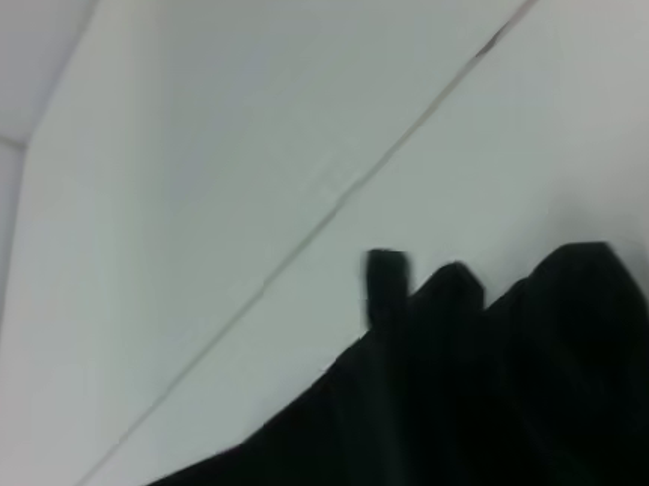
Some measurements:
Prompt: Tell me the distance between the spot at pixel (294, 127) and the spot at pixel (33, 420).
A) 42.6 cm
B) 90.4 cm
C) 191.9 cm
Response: A

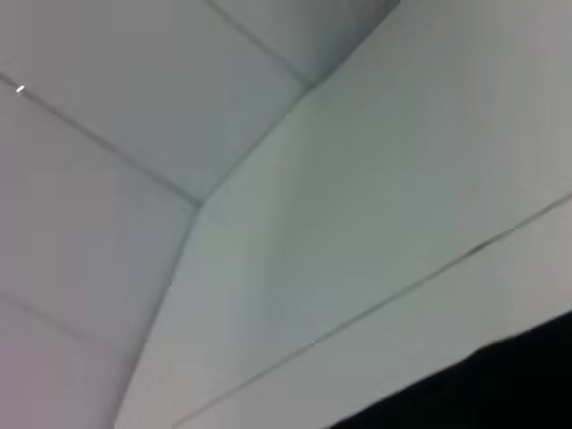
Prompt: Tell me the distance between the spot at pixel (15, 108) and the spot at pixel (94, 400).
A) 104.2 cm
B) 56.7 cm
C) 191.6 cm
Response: B

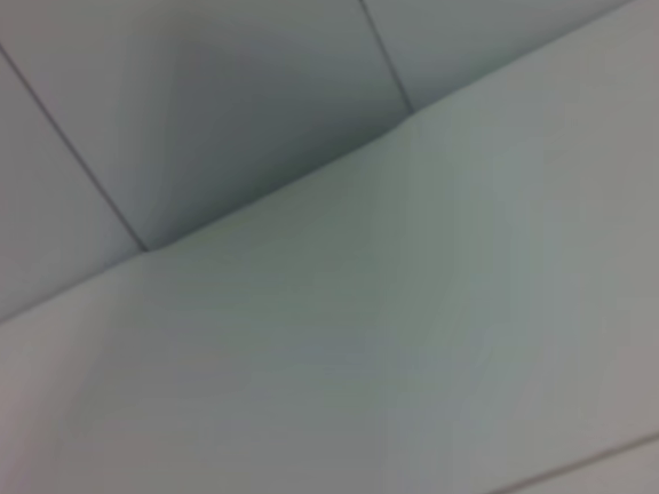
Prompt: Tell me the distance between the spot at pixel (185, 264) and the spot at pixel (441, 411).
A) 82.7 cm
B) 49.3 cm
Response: B

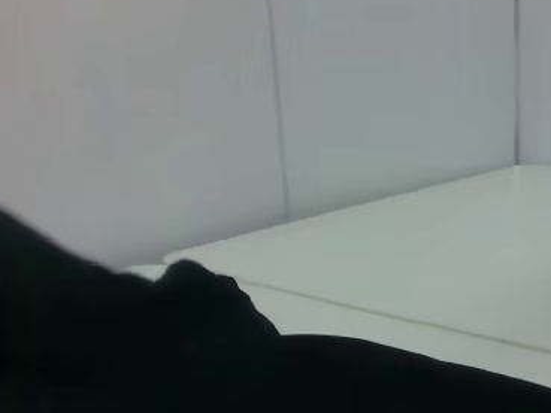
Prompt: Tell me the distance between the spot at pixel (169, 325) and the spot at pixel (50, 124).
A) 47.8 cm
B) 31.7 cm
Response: B

